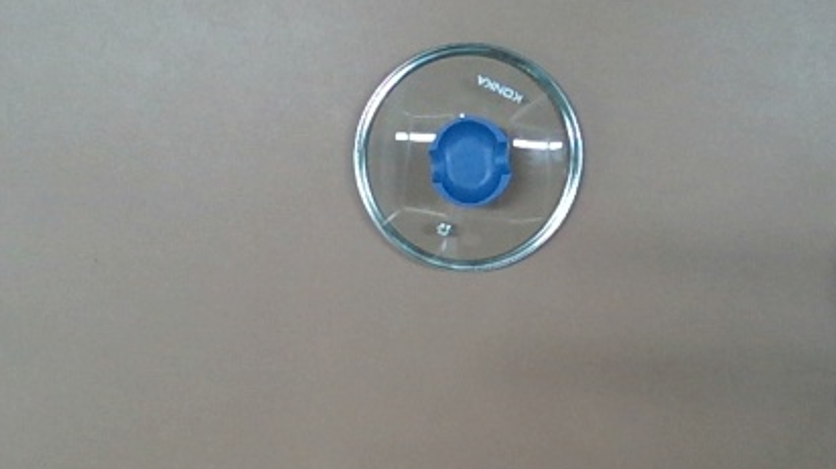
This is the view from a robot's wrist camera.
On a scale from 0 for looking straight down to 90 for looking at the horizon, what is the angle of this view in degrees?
8
